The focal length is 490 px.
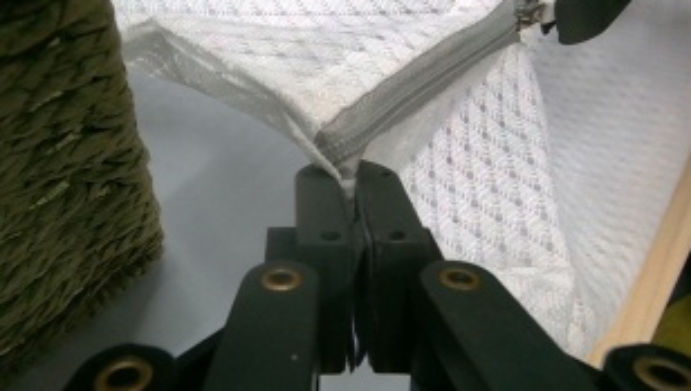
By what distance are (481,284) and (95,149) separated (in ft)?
0.207

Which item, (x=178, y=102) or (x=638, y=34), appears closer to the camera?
(x=178, y=102)

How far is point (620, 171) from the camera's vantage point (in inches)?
8.45

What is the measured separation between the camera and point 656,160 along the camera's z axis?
0.226m

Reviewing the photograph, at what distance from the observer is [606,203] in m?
0.205

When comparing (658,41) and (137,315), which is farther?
(658,41)

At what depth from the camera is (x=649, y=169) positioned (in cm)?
22.2

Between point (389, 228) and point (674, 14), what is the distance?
280mm

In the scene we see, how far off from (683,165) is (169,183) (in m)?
0.232

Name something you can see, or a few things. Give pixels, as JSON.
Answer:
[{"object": "zipper", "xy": [427, 79]}]

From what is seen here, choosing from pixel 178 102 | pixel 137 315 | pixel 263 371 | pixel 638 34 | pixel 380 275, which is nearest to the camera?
pixel 263 371

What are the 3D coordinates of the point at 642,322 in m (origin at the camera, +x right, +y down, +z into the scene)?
(0.112, 0.048, 0.198)

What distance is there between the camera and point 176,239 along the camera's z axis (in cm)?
14.6

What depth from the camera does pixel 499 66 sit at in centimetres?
16.0

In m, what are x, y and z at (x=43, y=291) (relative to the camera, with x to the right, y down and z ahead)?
(-0.063, 0.020, 0.096)

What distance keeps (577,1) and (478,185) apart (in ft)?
0.189

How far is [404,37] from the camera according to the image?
131 millimetres

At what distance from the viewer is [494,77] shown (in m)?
0.158
